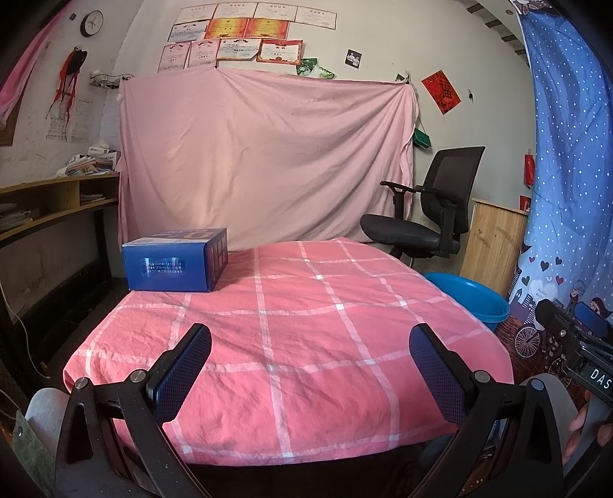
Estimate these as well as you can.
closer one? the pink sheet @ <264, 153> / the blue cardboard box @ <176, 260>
blue cardboard box
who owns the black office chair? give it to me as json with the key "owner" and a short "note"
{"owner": null, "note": "can't tell who owns the chair from a photo"}
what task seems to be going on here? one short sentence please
it's hard to say for sure, but someone seems to be using a gripper near a cloth-covered surface with a box on it, maybe to handle the box or the cloth.
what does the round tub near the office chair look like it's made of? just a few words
blue plastic
